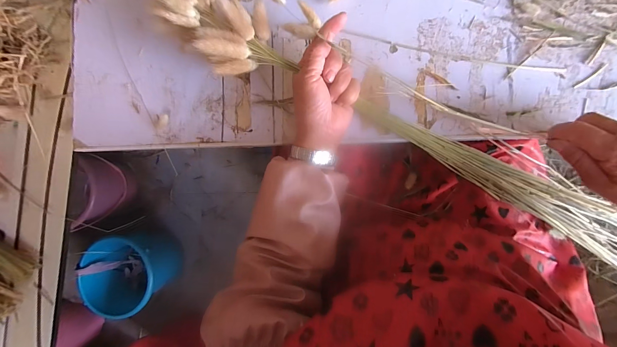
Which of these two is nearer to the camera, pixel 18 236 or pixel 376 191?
pixel 376 191

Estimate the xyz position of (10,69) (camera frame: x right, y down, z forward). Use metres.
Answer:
(-0.437, -0.152, 0.393)

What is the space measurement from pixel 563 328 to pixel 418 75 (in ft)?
0.929

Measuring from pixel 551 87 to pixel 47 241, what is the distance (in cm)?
79.1

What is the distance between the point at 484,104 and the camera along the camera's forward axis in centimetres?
33.3

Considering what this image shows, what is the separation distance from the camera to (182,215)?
89.4 cm

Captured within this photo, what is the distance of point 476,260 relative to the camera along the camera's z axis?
280 mm

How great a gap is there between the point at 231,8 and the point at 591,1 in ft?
1.381

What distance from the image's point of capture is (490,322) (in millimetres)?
190

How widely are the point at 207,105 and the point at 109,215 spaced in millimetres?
658

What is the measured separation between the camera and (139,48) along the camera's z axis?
0.389 metres

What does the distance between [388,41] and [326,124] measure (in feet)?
0.478

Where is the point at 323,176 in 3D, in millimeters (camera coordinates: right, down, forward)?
(16, 3, 289)

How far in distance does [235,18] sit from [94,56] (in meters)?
0.264

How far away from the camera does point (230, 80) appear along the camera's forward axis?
372 mm

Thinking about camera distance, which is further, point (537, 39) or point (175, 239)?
point (175, 239)

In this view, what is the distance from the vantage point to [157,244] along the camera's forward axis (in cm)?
87.5

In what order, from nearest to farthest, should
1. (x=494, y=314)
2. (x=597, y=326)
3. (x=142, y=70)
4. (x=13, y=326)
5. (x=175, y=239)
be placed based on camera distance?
(x=494, y=314) < (x=597, y=326) < (x=142, y=70) < (x=13, y=326) < (x=175, y=239)

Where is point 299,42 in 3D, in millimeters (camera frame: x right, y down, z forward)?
(-12, -176, 360)

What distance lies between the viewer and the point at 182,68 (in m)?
0.384

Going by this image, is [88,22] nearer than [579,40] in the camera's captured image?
No

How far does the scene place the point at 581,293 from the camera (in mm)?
324

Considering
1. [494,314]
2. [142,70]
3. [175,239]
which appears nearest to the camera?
[494,314]
